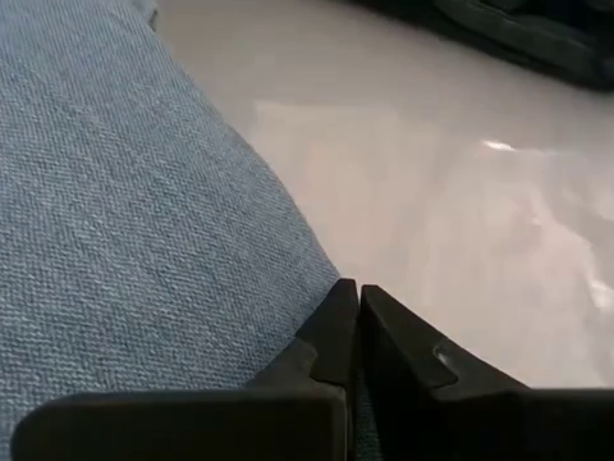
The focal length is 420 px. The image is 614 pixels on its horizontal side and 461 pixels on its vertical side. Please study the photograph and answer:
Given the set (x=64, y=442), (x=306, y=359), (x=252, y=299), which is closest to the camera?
(x=64, y=442)

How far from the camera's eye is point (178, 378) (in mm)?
85

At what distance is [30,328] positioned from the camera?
0.083 metres

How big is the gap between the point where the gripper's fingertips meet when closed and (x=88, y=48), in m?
0.102

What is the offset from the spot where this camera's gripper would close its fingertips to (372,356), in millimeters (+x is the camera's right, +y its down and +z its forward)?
(0, 6, -23)

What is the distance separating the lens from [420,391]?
0.060 meters

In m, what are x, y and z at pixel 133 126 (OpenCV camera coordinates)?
(-0.045, -0.027, 0.109)

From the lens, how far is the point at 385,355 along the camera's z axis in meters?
0.078

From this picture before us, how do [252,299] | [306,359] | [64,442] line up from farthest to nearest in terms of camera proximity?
[252,299]
[306,359]
[64,442]

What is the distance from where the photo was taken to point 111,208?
0.321 feet

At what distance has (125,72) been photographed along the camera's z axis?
11.5 centimetres

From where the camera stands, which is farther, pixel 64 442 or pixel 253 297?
pixel 253 297

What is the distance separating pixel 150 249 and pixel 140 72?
5.3cm

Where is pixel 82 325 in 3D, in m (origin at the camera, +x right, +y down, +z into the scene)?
(-0.046, 0.019, 0.085)

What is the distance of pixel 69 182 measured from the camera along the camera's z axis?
9.9cm

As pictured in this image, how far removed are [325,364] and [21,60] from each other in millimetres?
112

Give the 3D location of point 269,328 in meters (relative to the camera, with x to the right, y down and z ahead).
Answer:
(-0.008, 0.022, 0.092)

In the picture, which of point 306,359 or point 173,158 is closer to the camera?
point 306,359

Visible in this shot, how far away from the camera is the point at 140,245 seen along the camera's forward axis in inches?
3.74

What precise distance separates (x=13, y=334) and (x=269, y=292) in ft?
0.168

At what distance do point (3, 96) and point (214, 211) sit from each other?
61mm

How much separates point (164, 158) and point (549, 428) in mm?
98

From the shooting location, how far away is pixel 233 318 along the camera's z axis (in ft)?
0.302

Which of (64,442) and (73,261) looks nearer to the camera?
(64,442)
